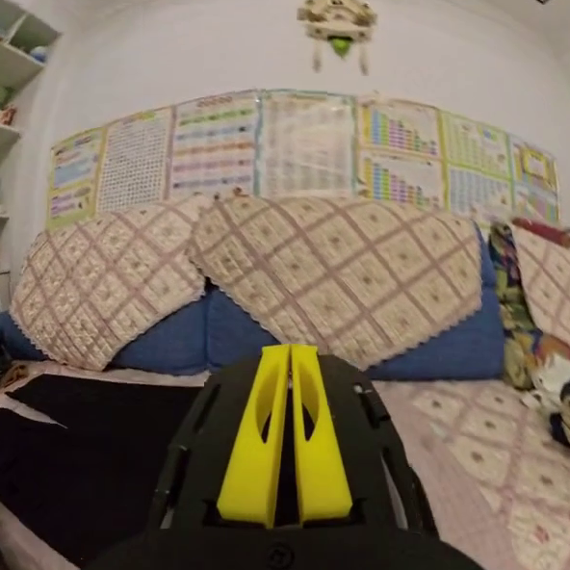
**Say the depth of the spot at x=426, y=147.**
about 1.38 m

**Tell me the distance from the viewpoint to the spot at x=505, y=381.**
about 0.83 m

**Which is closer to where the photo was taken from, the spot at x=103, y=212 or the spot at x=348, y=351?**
the spot at x=348, y=351

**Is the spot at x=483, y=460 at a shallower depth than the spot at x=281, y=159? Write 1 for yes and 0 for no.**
1

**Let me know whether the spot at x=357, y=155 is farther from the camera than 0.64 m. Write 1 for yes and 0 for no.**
1

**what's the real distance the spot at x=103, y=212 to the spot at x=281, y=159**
about 1.10 m

